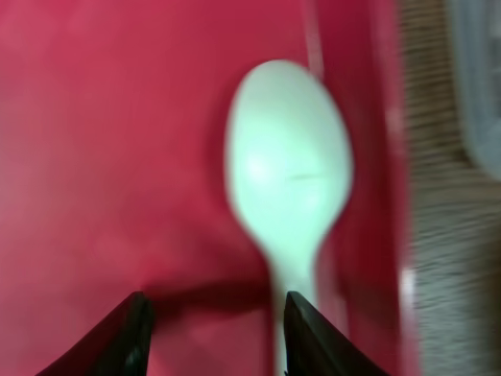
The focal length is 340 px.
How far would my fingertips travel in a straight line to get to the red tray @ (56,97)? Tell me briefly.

Measured from the fingertips, the red tray @ (56,97) is 71 mm away.

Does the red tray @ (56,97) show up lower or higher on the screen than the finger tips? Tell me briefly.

In the photo, the red tray @ (56,97) appears higher than the finger tips.

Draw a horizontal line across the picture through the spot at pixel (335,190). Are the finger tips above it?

No.

